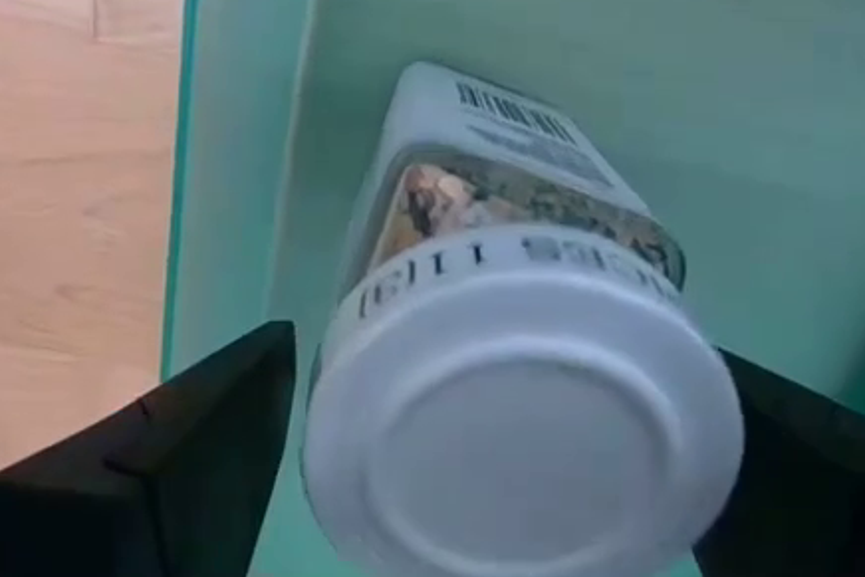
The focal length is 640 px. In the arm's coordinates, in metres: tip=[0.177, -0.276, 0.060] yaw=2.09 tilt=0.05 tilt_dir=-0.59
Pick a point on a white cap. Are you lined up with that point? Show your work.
White cap: at (520, 431)
Going straight down, the gripper lands at: (466, 344)
Gap right in the picture ~ 0.004 m
Gap up in the picture ~ 0.015 m (measured parallel to the ground, though from here the point appears below the landing spot)
Picture right, in the arm's axes = (cos(yaw), sin(yaw)) = (cos(2.09), sin(2.09)) = (-0.496, 0.868)
Picture up, in the arm's axes = (-sin(yaw), cos(yaw)) = (-0.868, -0.496)
Move = gap right * picture right + gap up * picture up = 0.004 * (-0.496, 0.868) + 0.015 * (-0.868, -0.496) = (-0.015, -0.004) m
Goal = tip + move = (0.177, -0.276) + (-0.015, -0.004) = (0.162, -0.280) m
Distance to move = sqrt((-0.015)**2 + (-0.004)**2) = 0.016 m
Lined up (within 0.02 m)? 0.016 < 0.02, so yes
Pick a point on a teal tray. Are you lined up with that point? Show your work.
Teal tray: at (243, 173)
Going straight down, the gripper lands at: (466, 344)
Gap right in the picture ~ -0.056 m
Gap up in the picture ~ 0.009 m
Picture right, in the arm's axes = (cos(yaw), sin(yaw)) = (cos(2.09), sin(2.09)) = (-0.496, 0.868)
Picture up, in the arm's axes = (-sin(yaw), cos(yaw)) = (-0.868, -0.496)
Move = gap right * picture right + gap up * picture up = -0.056 * (-0.496, 0.868) + 0.009 * (-0.868, -0.496) = (0.020, -0.053) m
Goal = tip + move = (0.177, -0.276) + (0.020, -0.053) = (0.197, -0.329) m
Distance to move = sqrt(0.020**2 + (-0.053)**2) = 0.057 m
Lined up (within 0.02 m)? 0.057 >= 0.02, so no
